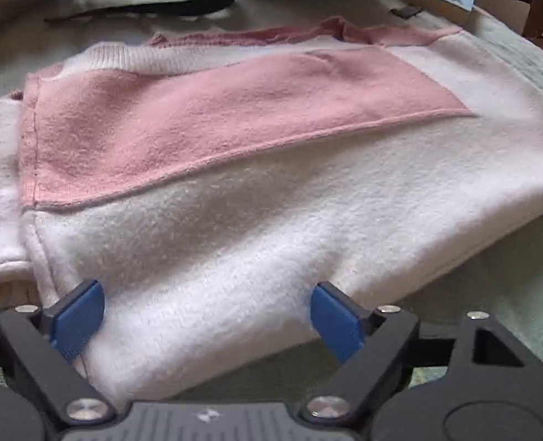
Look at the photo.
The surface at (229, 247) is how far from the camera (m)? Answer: 0.18 m.
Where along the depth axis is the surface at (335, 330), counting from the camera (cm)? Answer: 13 cm.
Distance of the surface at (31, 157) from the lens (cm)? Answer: 19 cm.
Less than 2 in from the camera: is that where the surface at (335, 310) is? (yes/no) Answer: No.
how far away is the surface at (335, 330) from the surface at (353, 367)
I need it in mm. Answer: 52 mm.
